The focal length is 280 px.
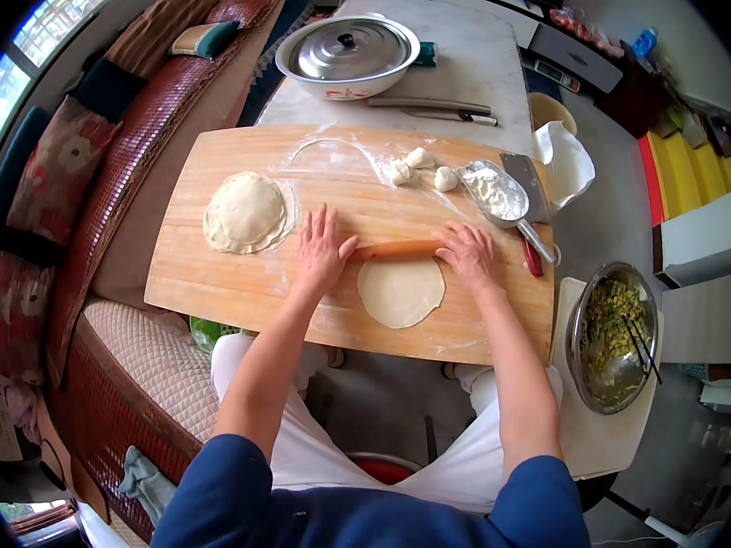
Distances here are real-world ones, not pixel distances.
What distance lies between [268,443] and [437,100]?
0.819 m

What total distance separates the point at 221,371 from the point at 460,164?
0.653 metres

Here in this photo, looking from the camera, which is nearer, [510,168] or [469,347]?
[469,347]

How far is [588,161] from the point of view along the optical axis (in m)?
0.559

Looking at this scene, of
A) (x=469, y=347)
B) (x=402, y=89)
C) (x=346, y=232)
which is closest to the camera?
(x=469, y=347)

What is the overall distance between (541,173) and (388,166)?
0.384 metres

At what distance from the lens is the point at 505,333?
0.376 m

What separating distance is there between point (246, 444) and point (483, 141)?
29.31 inches

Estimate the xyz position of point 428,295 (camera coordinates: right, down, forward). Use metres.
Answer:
(0.117, 0.039, 0.512)

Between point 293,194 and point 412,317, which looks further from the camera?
point 293,194

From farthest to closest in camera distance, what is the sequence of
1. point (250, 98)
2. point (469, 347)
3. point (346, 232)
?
1. point (250, 98)
2. point (346, 232)
3. point (469, 347)

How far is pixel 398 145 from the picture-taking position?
0.592 metres

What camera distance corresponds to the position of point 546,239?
1.734 feet

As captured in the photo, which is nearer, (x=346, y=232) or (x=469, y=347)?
(x=469, y=347)

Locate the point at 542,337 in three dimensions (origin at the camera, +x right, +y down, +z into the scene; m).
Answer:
(0.362, 0.126, 0.481)

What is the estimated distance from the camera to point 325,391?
2.975ft

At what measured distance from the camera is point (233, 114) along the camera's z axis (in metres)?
0.957

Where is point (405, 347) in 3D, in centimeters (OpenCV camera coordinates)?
(7.3, 13.3, 49.8)

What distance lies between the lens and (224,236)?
540mm

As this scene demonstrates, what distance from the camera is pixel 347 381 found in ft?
3.036

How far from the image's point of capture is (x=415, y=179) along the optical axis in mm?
564

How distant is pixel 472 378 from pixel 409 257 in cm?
39.4

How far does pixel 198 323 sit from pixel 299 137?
24.89 inches
